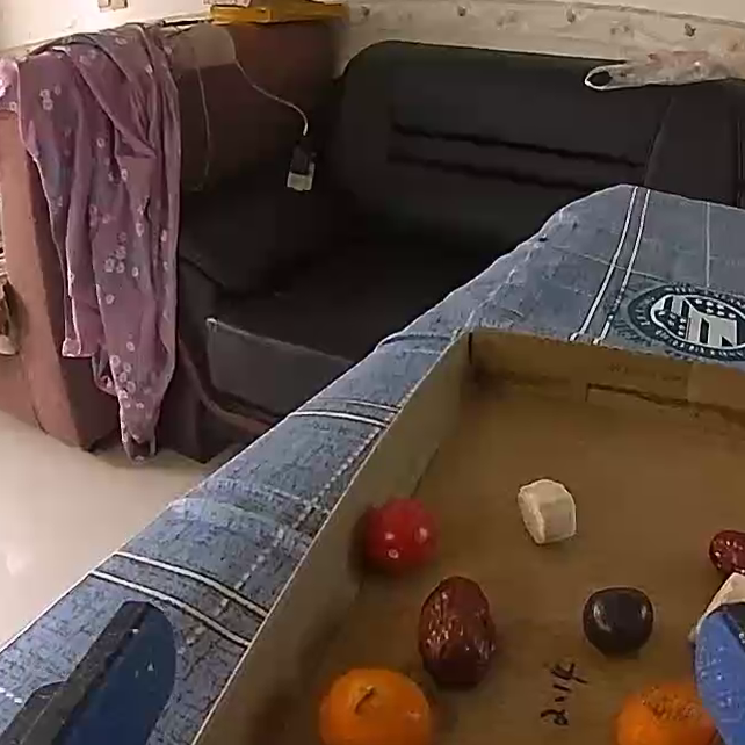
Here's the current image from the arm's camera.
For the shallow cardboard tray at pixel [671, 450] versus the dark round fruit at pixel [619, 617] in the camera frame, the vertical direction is up.
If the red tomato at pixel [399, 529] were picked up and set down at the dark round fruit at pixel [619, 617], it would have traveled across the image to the right.
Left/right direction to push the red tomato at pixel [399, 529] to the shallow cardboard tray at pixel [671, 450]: right.
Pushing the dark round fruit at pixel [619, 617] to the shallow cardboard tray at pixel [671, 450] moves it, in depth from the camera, farther
